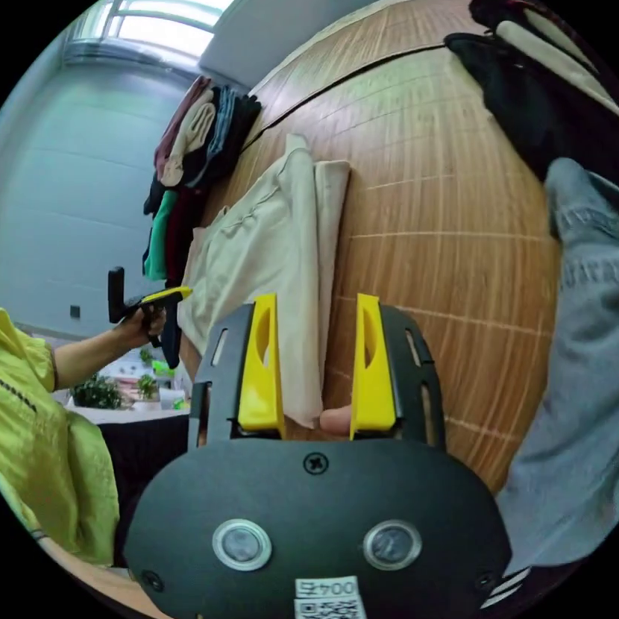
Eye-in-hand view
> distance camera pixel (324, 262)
It's about 197 mm away.
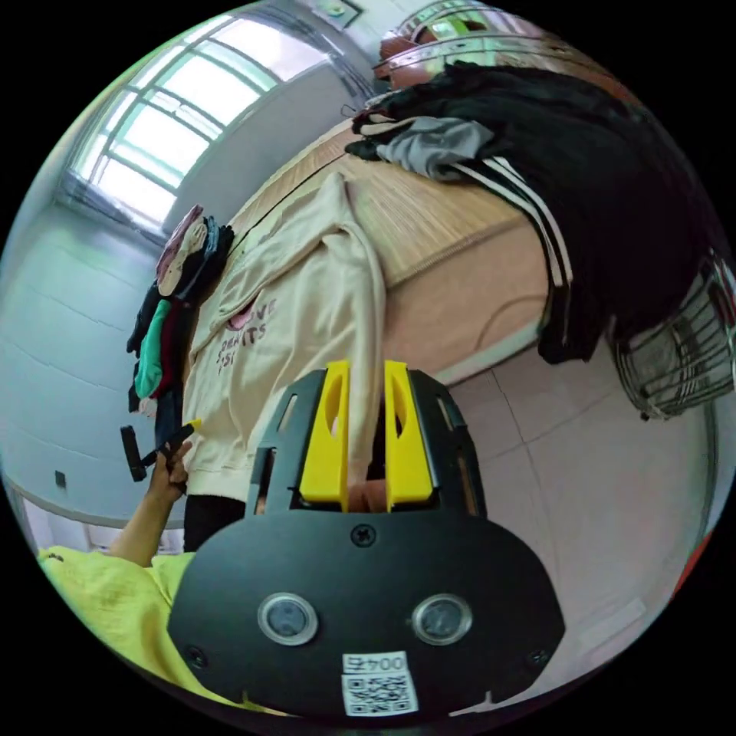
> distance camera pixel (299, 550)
It's about 41 mm away.
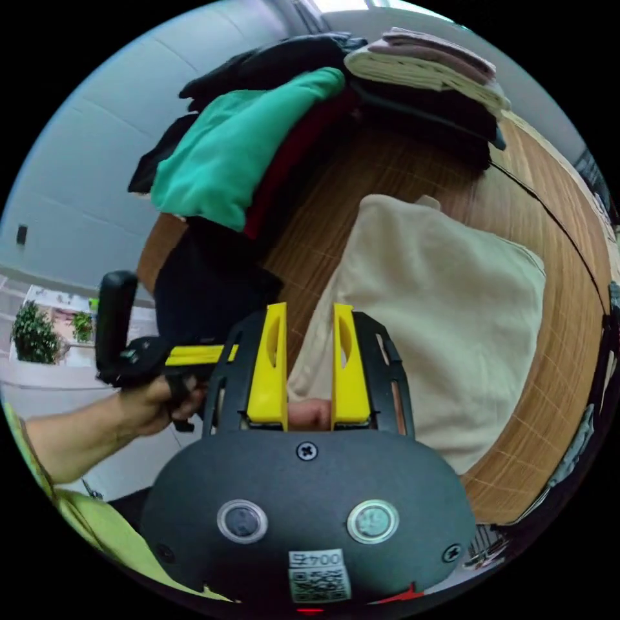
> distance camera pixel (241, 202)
It's about 220 mm away.
